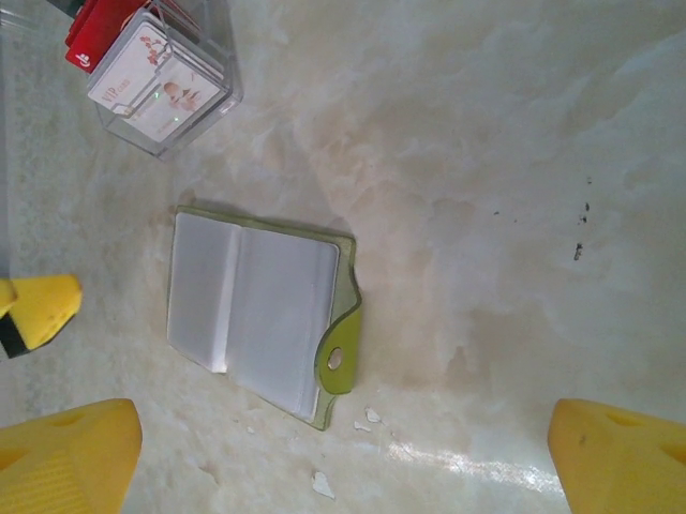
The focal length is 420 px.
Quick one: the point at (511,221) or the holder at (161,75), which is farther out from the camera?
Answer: the holder at (161,75)
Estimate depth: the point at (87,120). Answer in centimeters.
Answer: 44.1 centimeters
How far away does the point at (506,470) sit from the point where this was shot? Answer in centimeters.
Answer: 16.6 centimeters
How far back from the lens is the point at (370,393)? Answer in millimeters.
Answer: 209 millimeters
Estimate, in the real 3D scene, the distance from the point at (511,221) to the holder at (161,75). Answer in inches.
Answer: 9.1 inches
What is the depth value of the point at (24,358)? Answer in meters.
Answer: 0.596 meters
